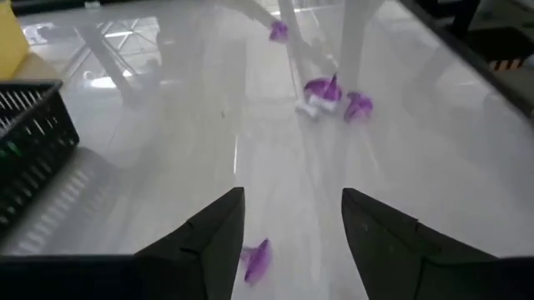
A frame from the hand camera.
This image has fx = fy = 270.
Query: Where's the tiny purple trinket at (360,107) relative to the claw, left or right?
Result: Right
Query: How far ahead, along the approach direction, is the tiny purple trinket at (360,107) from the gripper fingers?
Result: 0.123 m
